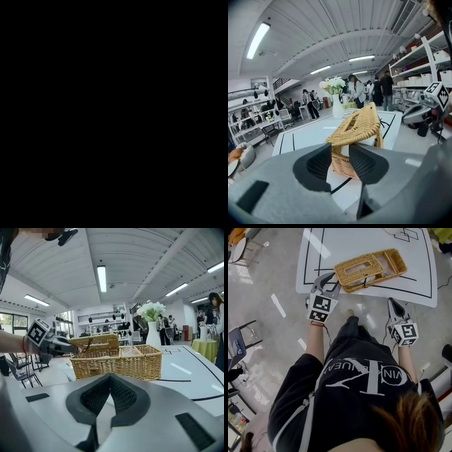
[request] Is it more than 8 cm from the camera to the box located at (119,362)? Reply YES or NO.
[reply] YES.
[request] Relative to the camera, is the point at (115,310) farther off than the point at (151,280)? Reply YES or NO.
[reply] YES.
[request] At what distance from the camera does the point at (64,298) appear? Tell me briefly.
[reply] Roughly 261 cm from the viewpoint.
